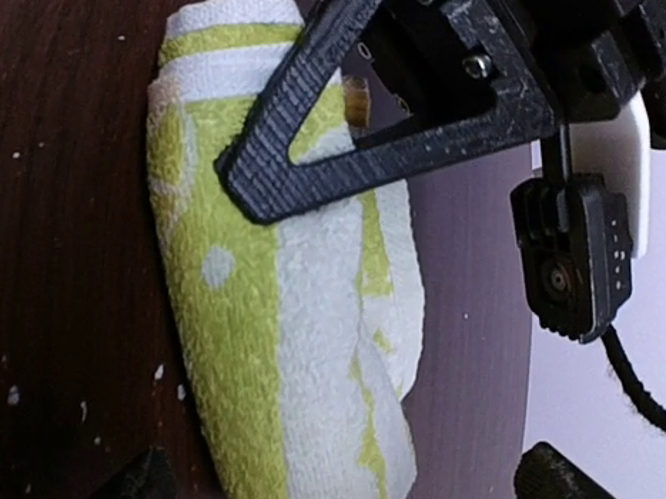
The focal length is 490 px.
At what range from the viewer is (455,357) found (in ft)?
1.019

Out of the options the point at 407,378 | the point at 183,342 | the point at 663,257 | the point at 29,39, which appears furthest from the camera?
the point at 663,257

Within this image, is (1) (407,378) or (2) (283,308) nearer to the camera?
(2) (283,308)

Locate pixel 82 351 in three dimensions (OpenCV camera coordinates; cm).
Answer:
(-5.7, 2.4, 9.9)

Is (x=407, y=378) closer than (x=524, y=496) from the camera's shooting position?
No

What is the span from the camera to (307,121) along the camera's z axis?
102 millimetres

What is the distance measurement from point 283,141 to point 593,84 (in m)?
0.070

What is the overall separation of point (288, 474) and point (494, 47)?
107mm

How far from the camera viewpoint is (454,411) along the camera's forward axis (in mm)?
312

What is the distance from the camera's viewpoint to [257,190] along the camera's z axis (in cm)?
10.0

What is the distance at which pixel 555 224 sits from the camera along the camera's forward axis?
13.4 centimetres

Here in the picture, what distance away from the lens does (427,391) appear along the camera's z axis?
27.0cm

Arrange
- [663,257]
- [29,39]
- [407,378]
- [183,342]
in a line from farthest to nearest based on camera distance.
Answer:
[663,257] → [407,378] → [183,342] → [29,39]

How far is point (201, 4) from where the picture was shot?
3.91 inches

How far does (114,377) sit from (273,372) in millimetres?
40

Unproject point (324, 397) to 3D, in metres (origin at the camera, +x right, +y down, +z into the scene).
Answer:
(-0.002, 0.033, 0.105)

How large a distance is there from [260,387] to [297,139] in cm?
5.4

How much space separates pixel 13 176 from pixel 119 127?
3.0 centimetres

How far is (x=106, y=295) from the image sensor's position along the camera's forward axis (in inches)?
4.15

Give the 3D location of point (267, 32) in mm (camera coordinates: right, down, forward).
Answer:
(-15, -48, 100)

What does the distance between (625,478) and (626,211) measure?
21.33 inches

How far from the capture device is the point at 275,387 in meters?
0.103

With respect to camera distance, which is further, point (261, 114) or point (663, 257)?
point (663, 257)
